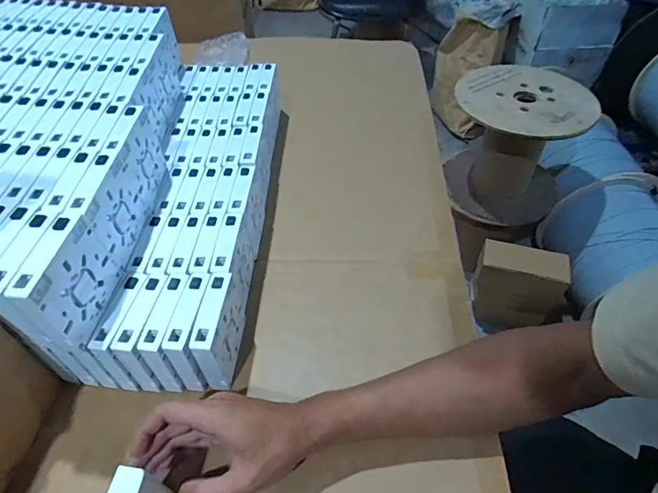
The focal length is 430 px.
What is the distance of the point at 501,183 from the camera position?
1324mm

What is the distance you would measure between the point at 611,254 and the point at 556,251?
0.417 feet

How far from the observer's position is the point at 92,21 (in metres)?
0.624

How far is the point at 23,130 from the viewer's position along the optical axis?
45.4 centimetres

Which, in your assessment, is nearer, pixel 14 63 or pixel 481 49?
pixel 14 63

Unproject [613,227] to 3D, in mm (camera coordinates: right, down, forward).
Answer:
(759, -51, 1156)

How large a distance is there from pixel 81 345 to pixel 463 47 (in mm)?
1815

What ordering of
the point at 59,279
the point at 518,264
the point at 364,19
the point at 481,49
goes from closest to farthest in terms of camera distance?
the point at 59,279, the point at 518,264, the point at 481,49, the point at 364,19

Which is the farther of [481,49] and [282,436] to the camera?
[481,49]

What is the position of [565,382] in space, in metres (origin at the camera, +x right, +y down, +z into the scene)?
(0.206, 0.119, 0.378)

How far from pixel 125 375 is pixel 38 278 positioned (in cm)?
13.9

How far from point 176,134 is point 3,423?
387mm

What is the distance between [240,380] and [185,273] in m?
0.124

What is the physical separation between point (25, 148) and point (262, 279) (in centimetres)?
27.9

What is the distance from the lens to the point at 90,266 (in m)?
0.384

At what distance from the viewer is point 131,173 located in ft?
1.496

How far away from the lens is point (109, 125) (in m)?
0.455

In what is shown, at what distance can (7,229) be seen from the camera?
1.170ft

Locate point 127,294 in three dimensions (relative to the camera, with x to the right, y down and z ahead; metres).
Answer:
(-0.195, 0.047, 0.417)

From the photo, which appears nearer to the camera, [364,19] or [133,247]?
[133,247]

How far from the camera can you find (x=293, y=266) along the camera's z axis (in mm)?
547

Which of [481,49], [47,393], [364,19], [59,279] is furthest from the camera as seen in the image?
[364,19]

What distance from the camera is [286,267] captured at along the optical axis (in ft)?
1.786
